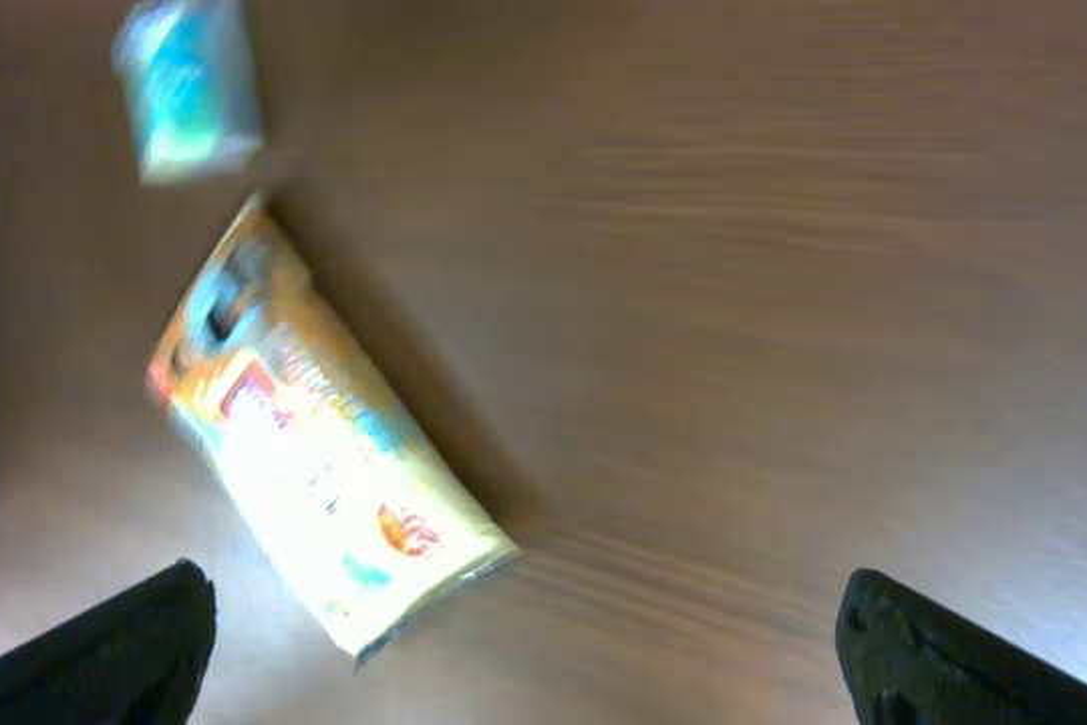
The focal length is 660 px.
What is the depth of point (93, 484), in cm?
47.6
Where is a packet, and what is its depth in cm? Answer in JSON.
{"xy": [375, 532], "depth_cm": 31.9}
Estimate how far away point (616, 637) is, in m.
0.30
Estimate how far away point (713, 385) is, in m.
0.26
